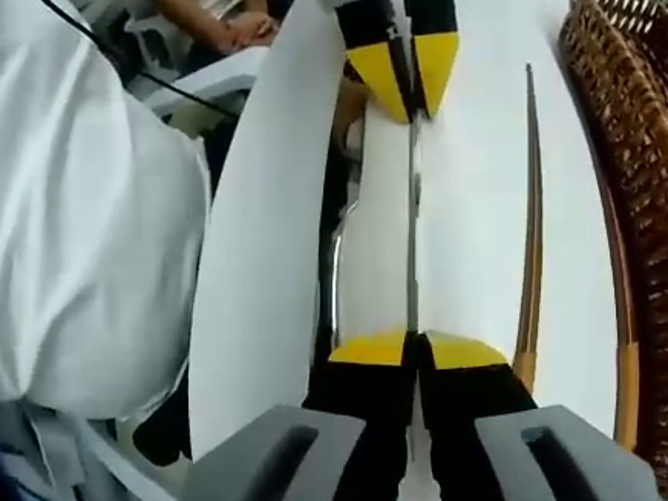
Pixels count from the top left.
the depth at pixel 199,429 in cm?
13.7 cm
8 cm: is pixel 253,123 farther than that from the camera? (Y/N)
Y
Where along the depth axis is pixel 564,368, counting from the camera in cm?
10.3 cm
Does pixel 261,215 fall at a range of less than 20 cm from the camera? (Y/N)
Y
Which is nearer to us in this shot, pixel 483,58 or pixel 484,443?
pixel 484,443
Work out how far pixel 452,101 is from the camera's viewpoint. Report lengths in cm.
15.3 cm
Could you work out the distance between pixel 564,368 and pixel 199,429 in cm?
17.0 cm
